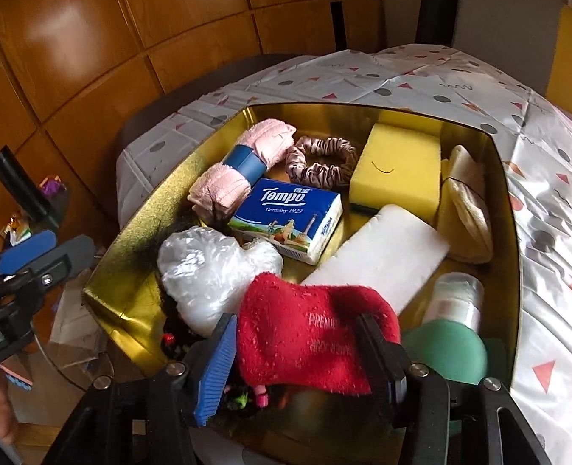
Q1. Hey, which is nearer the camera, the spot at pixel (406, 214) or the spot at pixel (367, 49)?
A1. the spot at pixel (406, 214)

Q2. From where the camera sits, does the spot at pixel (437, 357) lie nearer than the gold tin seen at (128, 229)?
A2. yes

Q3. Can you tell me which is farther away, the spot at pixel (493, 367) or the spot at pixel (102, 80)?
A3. the spot at pixel (102, 80)

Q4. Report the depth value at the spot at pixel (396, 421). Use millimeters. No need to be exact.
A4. ~57 mm

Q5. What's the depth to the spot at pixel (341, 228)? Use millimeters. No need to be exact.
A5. ~196 mm

